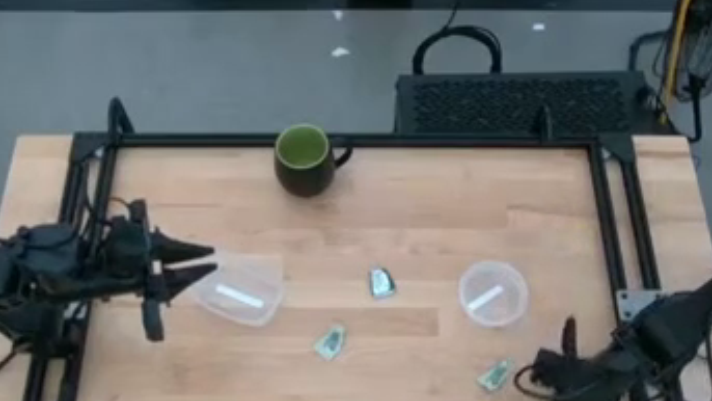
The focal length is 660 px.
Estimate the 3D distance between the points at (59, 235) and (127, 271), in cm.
8.9
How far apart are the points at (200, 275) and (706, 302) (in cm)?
61.3
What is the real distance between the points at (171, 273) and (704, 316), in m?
0.641
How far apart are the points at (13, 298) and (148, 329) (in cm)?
15.8
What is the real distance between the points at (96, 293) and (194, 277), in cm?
11.7
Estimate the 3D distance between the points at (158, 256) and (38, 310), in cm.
20.1
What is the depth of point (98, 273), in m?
0.787
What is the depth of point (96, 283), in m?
0.791
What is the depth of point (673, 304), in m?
0.797
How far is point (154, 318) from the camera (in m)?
0.765
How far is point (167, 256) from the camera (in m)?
0.852
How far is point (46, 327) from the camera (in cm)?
90.9
